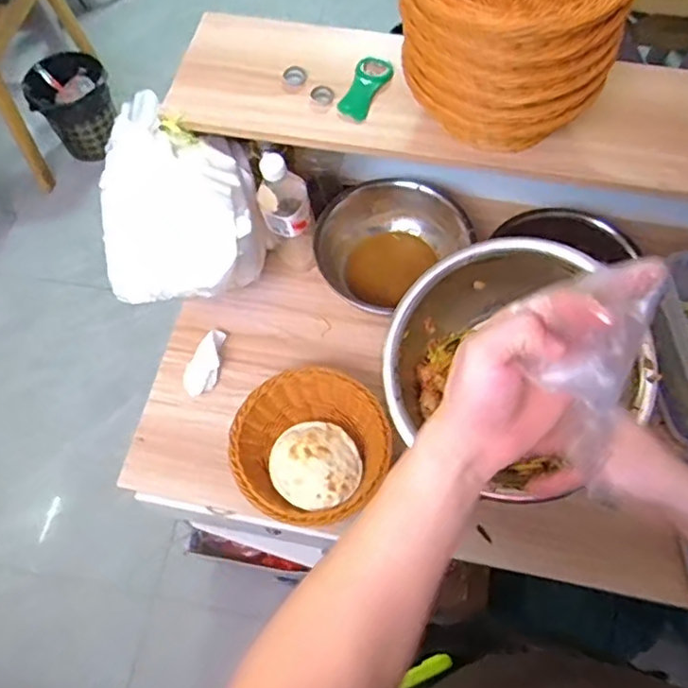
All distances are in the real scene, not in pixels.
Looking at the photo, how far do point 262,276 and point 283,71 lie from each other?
0.954ft

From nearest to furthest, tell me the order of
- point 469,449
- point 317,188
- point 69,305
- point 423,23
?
1. point 469,449
2. point 423,23
3. point 317,188
4. point 69,305

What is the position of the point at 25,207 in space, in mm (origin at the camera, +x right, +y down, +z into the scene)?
(-987, -424, 1899)

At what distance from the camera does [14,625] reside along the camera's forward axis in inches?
52.06

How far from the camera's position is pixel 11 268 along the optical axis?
1695mm

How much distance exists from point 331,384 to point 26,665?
1025mm

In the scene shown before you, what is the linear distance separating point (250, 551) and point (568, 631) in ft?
2.08

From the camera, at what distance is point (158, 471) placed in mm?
810

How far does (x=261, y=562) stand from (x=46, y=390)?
0.86 m

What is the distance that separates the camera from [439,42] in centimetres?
57.3

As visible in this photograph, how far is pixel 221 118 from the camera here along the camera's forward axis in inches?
29.37

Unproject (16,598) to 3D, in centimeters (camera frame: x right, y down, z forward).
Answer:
(-71.4, 55.5, 134.3)

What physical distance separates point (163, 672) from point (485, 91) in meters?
1.25

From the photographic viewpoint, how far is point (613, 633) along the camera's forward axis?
1157 mm

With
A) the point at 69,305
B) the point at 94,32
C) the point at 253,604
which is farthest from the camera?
the point at 94,32

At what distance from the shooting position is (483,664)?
0.45 meters

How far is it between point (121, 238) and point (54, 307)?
1.01 meters

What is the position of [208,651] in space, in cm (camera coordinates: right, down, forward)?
(-28.8, 65.3, 130.8)

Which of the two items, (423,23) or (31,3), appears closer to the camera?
(423,23)

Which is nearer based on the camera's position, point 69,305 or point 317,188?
point 317,188

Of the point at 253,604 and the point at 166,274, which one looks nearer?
the point at 166,274

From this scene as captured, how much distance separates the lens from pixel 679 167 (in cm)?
67.8

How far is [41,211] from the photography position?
6.312 ft
